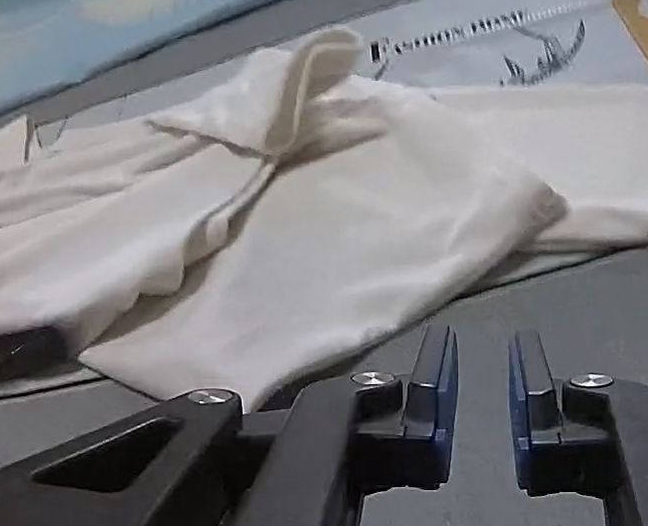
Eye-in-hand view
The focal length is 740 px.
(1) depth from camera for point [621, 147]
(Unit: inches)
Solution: The depth is 16 in.
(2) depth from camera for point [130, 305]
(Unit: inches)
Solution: The depth is 16 in.
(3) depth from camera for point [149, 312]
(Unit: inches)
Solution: The depth is 16 in.
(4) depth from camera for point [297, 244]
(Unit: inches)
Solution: The depth is 16 in.
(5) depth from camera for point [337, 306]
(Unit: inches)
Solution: The depth is 15 in.
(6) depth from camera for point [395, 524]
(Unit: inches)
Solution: The depth is 12 in.
